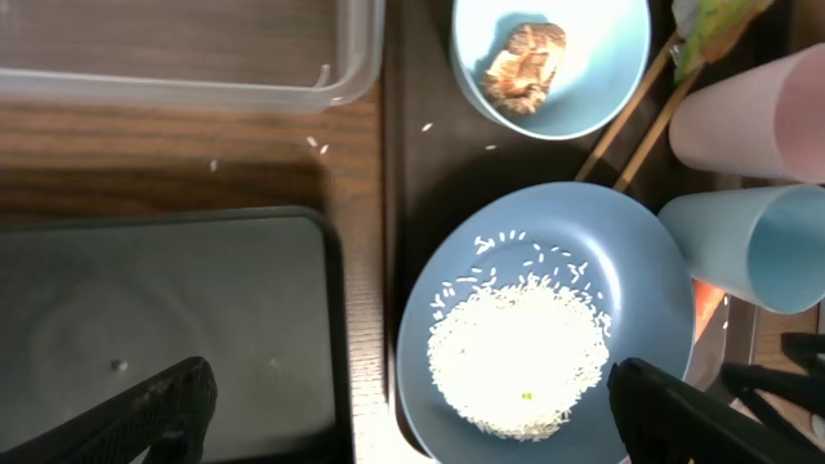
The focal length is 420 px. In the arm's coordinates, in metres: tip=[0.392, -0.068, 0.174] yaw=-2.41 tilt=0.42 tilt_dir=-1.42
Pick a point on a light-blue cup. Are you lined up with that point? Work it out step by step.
Light-blue cup: at (749, 232)
Going straight down, the gripper lands at: (347, 256)
Offset right in the image ≈ 0.216 m
Offset up in the image ≈ 0.020 m
Image right, in the arm's axes = (cos(yaw), sin(yaw)) = (cos(-2.41), sin(-2.41)) = (-0.744, -0.668)
Image up, in the arm's axes = (-sin(yaw), cos(yaw)) = (0.668, -0.744)
Move = offset right × image right + offset up × image up = 0.216 × (-0.744, -0.668) + 0.020 × (0.668, -0.744) = (-0.147, -0.159) m
New position = tip + move = (0.392, -0.068) + (-0.147, -0.159) = (0.245, -0.227) m
Distance to move = √((-0.147)² + (-0.159)²) = 0.217 m
Lined up (within 0.02 m)? 0.217 ≥ 0.02, so no
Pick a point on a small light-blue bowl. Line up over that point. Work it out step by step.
Small light-blue bowl: at (606, 25)
Going straight down, the gripper lands at: (347, 256)
Offset right in the image ≈ 0.157 m
Offset up in the image ≈ 0.145 m
Image right, in the arm's axes = (cos(yaw), sin(yaw)) = (cos(-2.41), sin(-2.41)) = (-0.744, -0.668)
Image up, in the arm's axes = (-sin(yaw), cos(yaw)) = (0.668, -0.744)
Move = offset right × image right + offset up × image up = 0.157 × (-0.744, -0.668) + 0.145 × (0.668, -0.744) = (-0.020, -0.213) m
New position = tip + move = (0.392, -0.068) + (-0.020, -0.213) = (0.372, -0.281) m
Distance to move = √((-0.020)² + (-0.213)²) = 0.214 m
Lined up already (within 0.02 m)? 0.214 ≥ 0.02, so no
